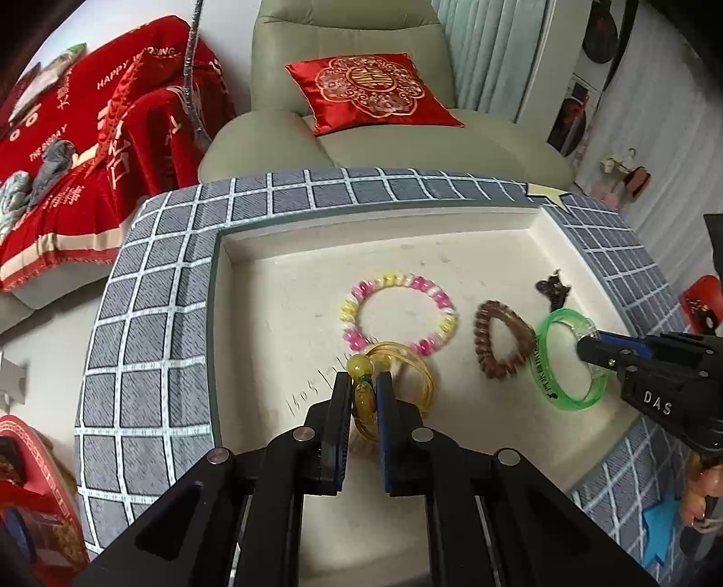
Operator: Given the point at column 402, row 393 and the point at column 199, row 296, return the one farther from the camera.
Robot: point at column 199, row 296
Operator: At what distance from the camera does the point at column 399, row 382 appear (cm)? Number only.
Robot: 14.7
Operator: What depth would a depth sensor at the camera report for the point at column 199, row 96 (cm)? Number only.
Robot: 61.4
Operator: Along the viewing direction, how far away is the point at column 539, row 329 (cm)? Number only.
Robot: 16.6
